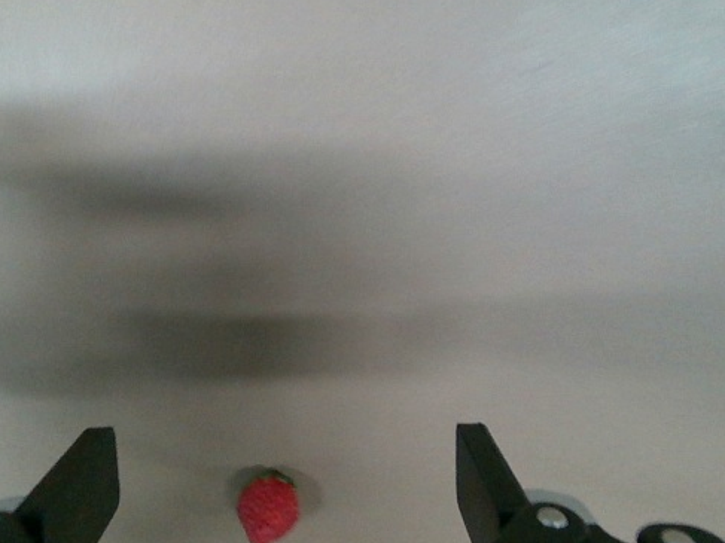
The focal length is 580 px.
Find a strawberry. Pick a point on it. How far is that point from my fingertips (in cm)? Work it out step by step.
Where the fingertips would meet: at (287, 433), depth ≈ 16.4 cm
Strawberry: at (267, 508), depth ≈ 29.7 cm
Ahead = object depth − fingertip depth = 29.7 − 16.4 = 13.3 cm
Right of the fingertips ≈ -1.9 cm
Down from the fingertips ≈ 8.8 cm
Total distance = √(ahead² + right² + down²) = √(13.3² + (-1.9)² + 8.8²) = 16.1 cm
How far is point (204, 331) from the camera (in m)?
0.305
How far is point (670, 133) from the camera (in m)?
0.249
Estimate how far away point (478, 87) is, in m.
0.260
